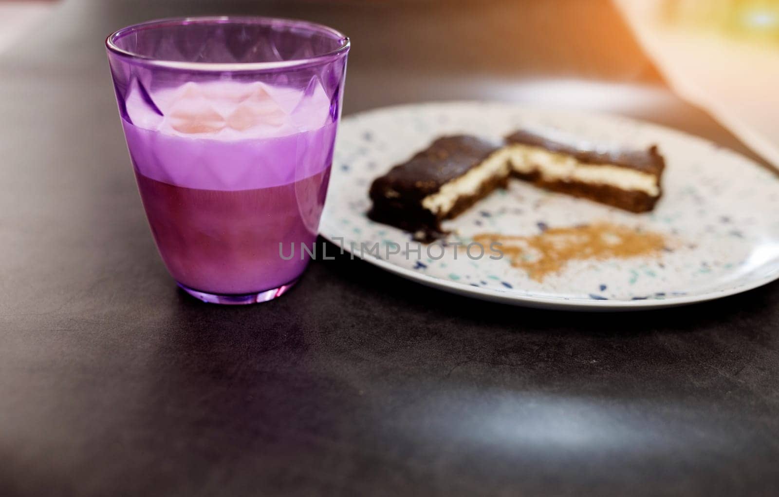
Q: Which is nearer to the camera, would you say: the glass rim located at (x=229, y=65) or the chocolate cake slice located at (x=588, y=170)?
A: The glass rim is closer.
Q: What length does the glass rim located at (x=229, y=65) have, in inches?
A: Best guess, 3.2 inches.
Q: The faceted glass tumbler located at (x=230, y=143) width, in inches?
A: Approximately 2.8 inches.
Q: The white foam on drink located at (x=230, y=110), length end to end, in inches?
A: That's around 2.6 inches.
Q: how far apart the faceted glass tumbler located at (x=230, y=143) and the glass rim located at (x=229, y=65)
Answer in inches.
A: My estimate is 1.1 inches.
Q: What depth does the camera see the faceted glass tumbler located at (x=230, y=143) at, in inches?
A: About 12.4 inches.
